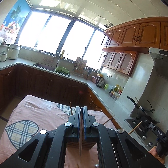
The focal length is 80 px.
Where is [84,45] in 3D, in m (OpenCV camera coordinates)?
(0.026, -1.181, 2.397)

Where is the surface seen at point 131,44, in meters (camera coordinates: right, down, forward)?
(0.824, -0.705, 1.156)

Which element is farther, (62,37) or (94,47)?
(94,47)

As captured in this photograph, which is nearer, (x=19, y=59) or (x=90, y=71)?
(x=19, y=59)

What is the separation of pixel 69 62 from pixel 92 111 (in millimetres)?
1725

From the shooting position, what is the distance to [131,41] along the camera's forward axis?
115.8 cm

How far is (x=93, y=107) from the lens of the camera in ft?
4.174

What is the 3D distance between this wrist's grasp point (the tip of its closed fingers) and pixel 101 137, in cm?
7.4

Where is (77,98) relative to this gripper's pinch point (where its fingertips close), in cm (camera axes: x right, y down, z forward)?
(-13.6, 28.4, 166.1)

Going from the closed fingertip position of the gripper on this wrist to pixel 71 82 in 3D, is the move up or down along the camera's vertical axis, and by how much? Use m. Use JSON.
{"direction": "up", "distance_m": 0.078}

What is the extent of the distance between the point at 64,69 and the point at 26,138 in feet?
5.749

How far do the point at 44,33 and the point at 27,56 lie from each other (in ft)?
2.644

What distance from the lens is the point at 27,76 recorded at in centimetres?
133.4

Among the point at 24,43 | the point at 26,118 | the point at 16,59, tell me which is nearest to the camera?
the point at 26,118

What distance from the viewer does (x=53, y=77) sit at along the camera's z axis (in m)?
1.499

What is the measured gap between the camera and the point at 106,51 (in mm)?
2217

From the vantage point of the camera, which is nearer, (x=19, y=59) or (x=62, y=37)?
(x=19, y=59)

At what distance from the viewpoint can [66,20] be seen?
74.21 inches

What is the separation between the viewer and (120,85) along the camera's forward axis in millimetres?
1607

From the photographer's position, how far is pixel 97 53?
8.541 ft

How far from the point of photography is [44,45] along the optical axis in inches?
77.64

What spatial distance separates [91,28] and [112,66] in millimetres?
1512

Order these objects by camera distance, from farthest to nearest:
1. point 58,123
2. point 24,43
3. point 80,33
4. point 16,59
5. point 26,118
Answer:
point 80,33, point 24,43, point 16,59, point 58,123, point 26,118

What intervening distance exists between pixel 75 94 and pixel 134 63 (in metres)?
1.308

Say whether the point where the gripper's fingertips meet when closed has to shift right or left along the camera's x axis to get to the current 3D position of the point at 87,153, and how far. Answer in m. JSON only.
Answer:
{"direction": "right", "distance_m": 0.027}

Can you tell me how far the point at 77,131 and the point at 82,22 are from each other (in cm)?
269.8

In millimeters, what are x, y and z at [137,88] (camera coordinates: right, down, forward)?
(811, 50, 1068)
